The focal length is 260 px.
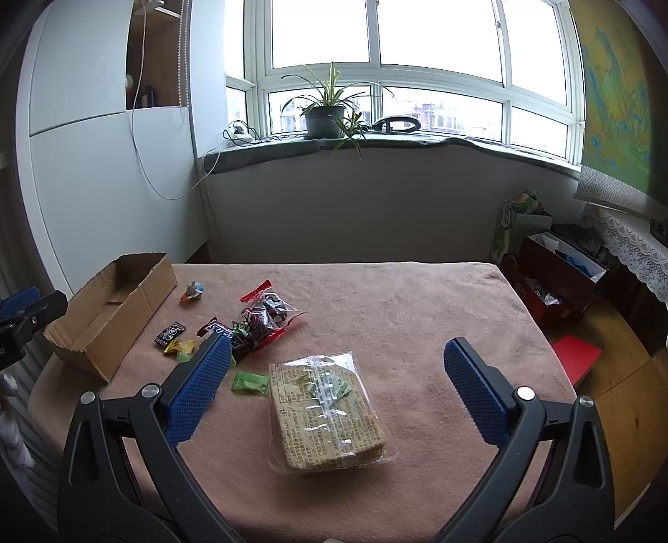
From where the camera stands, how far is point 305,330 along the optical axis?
0.325m

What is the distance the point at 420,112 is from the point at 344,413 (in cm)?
162.8

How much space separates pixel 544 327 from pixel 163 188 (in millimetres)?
1235

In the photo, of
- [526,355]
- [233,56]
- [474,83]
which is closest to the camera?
[526,355]

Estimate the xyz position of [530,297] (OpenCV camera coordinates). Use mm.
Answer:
(609, 104, 625)

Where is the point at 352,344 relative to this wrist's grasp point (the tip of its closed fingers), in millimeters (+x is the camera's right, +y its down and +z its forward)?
(20, 61, 172)

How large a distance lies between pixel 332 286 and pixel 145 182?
0.604 m

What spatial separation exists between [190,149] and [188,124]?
0.095 m

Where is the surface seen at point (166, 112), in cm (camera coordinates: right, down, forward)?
(-52.7, -47.2, 57.2)

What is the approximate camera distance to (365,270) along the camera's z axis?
1.429 feet

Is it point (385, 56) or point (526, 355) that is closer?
point (526, 355)

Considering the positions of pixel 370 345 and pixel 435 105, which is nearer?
pixel 370 345

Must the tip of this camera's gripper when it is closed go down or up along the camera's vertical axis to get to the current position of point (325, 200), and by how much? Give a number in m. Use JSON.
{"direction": "up", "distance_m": 0.245}

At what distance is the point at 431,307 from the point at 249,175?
2.370 ft

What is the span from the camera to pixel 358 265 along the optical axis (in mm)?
456

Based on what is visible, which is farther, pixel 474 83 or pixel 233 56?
pixel 474 83

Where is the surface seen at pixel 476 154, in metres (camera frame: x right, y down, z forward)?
(0.479, -0.371, 0.722)

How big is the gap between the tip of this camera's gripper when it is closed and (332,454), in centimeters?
11.0

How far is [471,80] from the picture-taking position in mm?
1137

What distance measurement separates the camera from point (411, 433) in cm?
19.2

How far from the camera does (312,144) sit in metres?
0.745

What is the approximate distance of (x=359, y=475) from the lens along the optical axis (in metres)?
0.162

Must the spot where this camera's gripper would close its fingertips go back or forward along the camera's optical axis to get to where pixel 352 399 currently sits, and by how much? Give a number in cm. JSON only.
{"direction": "forward", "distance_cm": 7.4}

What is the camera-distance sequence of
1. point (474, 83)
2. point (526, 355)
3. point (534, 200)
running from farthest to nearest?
point (474, 83)
point (534, 200)
point (526, 355)

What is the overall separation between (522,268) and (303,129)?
4.536 ft

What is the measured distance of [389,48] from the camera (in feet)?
3.677

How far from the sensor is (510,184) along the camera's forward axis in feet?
2.472
